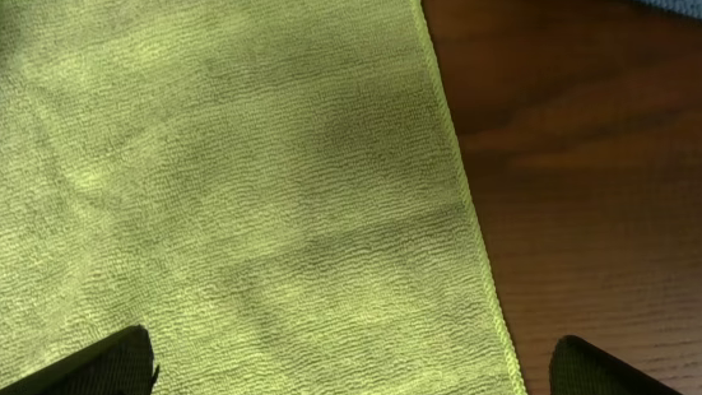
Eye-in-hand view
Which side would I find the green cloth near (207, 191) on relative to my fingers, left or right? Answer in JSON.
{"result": "left"}

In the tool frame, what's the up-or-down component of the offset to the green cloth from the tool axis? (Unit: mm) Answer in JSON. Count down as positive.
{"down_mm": -10}

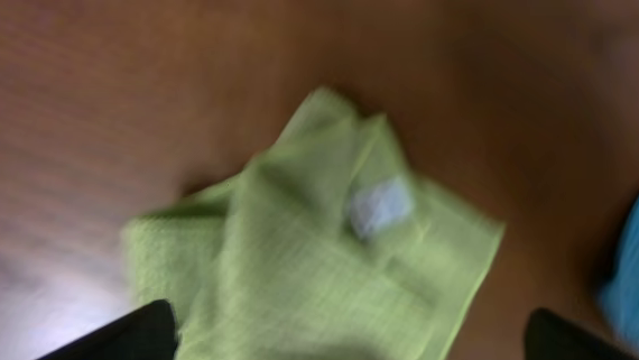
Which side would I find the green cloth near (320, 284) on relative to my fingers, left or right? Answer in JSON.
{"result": "left"}

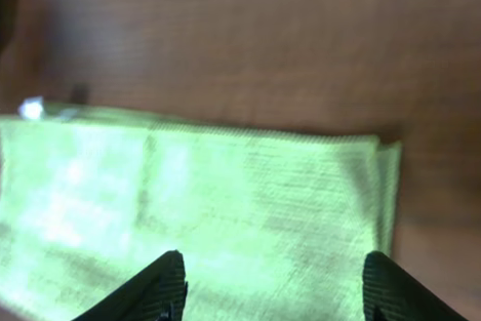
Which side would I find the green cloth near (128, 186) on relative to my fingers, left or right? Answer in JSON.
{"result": "left"}

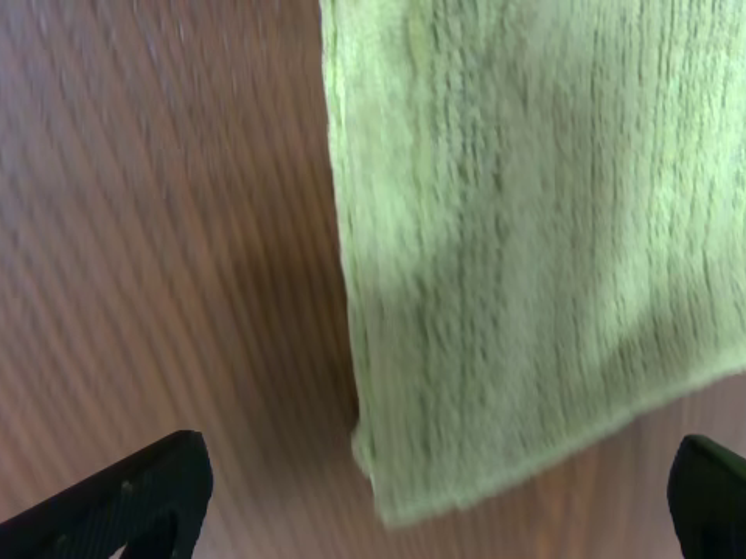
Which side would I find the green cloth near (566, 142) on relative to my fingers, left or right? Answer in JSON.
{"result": "right"}

